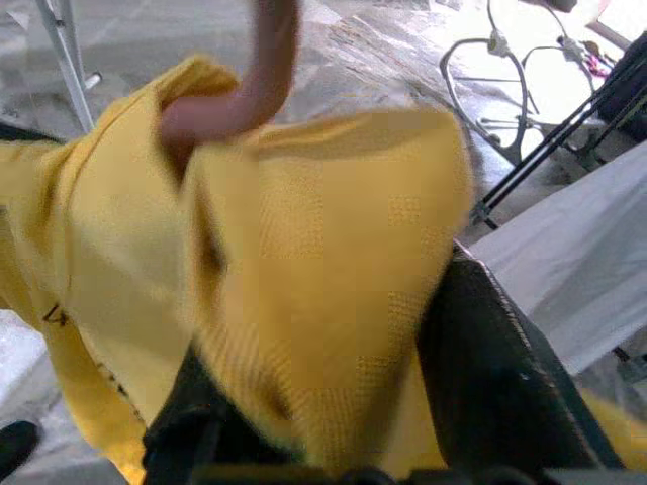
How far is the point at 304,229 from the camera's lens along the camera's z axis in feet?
0.20

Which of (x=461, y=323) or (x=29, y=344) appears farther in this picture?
(x=29, y=344)

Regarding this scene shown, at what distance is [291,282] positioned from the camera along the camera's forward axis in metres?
0.06

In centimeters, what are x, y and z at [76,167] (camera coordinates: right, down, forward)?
(-6.9, -2.0, 11.3)

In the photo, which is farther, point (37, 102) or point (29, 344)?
point (37, 102)

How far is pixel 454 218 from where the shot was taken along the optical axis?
0.228 ft

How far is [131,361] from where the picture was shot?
12.6 centimetres

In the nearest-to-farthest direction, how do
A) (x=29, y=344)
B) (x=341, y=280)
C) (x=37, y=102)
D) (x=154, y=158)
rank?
(x=341, y=280) → (x=154, y=158) → (x=29, y=344) → (x=37, y=102)

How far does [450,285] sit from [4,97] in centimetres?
139.5

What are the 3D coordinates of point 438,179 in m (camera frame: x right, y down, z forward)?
(0.019, -0.010, 0.070)

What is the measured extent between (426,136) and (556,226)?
0.60 meters

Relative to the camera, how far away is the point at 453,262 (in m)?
0.07

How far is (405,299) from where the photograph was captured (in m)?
0.06

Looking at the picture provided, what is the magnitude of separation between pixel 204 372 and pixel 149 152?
51 millimetres

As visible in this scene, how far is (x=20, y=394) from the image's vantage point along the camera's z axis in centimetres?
75.0

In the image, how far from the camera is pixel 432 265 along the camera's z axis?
2.59 inches
